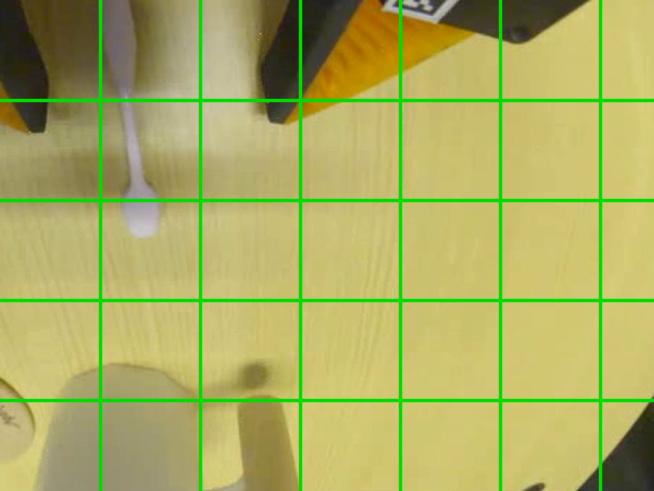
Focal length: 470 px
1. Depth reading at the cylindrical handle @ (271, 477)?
about 165 millimetres
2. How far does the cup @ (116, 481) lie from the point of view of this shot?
about 144 millimetres
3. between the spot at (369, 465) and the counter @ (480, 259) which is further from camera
the spot at (369, 465)
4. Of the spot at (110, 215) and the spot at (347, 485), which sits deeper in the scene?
the spot at (347, 485)
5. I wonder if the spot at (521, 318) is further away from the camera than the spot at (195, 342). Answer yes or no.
yes
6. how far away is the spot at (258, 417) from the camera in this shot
about 192 millimetres
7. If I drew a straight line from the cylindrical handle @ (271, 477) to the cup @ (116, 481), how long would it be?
about 64 millimetres
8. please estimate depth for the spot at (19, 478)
about 219 millimetres
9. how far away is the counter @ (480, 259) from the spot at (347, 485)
about 217 millimetres
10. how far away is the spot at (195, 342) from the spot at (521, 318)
about 205 millimetres
